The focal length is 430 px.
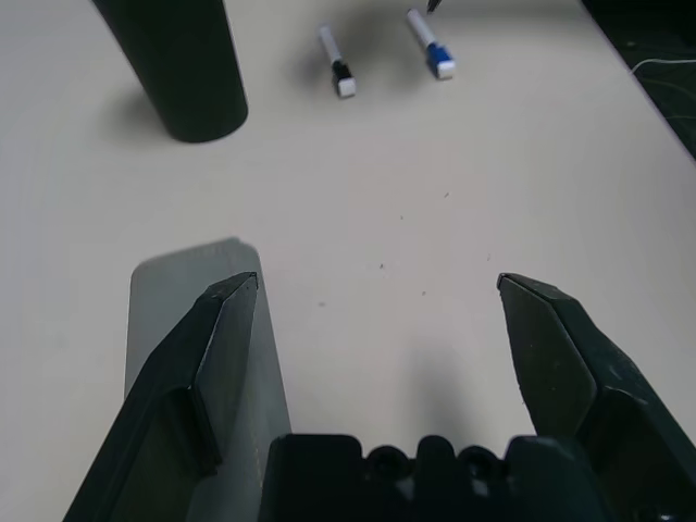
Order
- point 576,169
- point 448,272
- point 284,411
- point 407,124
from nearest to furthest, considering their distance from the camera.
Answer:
point 284,411
point 448,272
point 576,169
point 407,124

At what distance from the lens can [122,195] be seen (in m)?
0.265

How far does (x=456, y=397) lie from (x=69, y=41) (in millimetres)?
496

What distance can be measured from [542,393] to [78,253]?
0.797 feet

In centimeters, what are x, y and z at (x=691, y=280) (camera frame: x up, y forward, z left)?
(-0.9, 18.5, -15.0)

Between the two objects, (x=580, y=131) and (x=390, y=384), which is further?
(x=580, y=131)

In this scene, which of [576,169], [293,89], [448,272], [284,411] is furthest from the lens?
[293,89]

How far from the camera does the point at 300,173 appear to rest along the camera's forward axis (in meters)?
0.260

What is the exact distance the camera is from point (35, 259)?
0.777ft

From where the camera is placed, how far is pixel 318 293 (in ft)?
0.665

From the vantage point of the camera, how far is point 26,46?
1.407ft

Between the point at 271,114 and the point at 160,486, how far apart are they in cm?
27.5

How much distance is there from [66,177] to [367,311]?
23.0 cm

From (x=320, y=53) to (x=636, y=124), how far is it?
239 millimetres

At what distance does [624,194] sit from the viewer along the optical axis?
8.67 inches

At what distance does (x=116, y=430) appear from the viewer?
0.068 metres

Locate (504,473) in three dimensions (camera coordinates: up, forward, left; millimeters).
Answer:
(-30, 58, -21)

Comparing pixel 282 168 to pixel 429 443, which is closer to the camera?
pixel 429 443

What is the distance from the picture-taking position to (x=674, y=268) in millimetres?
189

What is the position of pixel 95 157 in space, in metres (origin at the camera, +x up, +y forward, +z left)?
(0.071, 0.294, 0.177)

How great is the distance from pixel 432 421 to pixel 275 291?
9.3 cm

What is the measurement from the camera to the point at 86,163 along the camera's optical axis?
0.950 feet

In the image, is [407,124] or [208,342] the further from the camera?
[407,124]
